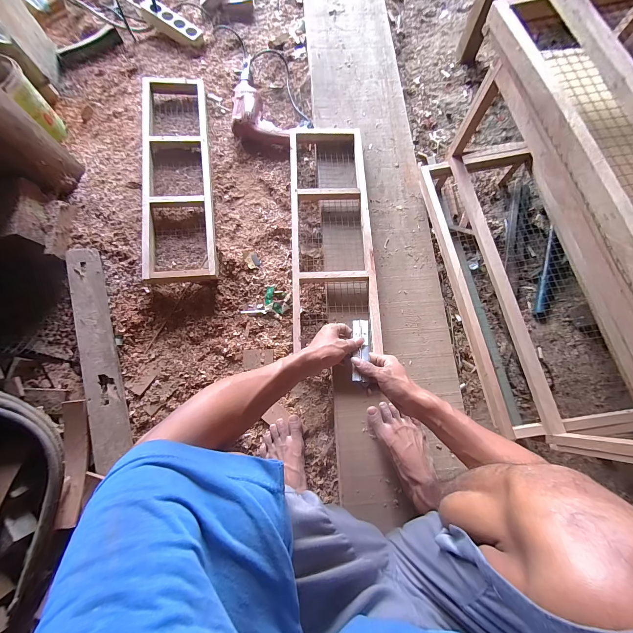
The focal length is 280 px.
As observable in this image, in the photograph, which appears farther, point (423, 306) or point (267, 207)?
point (267, 207)

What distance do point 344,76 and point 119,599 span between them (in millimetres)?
1164

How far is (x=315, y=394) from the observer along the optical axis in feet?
2.154

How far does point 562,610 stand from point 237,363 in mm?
610

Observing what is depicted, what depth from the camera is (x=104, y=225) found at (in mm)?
698

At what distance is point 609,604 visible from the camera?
0.488 feet

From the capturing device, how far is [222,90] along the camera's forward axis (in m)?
0.886

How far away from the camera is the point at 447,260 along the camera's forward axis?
640 millimetres

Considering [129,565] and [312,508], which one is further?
[312,508]

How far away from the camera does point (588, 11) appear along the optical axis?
14.43 inches

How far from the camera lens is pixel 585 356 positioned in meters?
0.666

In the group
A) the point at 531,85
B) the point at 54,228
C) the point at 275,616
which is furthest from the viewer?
the point at 54,228

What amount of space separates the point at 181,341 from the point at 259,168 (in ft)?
1.741

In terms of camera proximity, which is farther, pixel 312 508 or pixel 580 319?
pixel 580 319

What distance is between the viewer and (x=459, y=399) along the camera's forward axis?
0.601 metres

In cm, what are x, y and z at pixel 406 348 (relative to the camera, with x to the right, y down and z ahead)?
(20.6, 7.2, 63.5)

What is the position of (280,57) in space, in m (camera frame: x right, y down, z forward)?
(-0.118, -0.849, 0.916)

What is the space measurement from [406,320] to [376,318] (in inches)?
3.53

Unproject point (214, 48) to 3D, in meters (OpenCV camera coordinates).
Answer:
(-0.344, -0.910, 0.946)

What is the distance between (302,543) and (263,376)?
17.3 cm

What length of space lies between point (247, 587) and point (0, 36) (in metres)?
0.873

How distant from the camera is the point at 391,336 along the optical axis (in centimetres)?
64.3

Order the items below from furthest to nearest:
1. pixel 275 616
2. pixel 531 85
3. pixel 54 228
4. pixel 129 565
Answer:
pixel 54 228 > pixel 531 85 > pixel 275 616 > pixel 129 565
